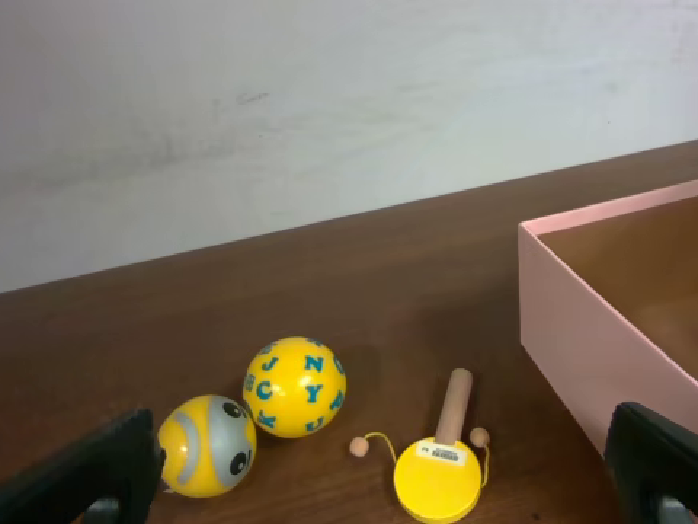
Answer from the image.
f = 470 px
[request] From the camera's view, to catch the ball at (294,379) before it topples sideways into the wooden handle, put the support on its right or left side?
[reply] Right.
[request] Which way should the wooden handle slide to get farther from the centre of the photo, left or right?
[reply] Right.
